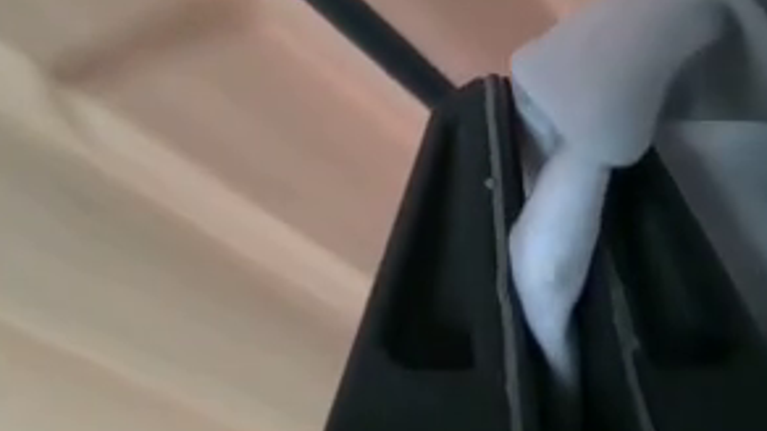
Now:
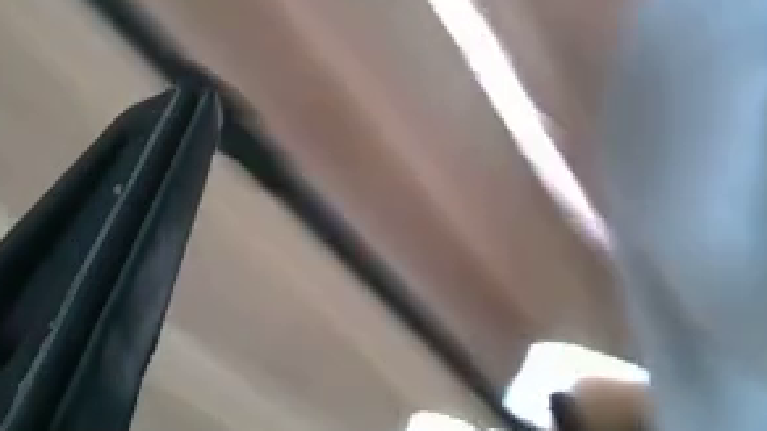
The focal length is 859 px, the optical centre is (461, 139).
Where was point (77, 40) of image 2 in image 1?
[365, 78]
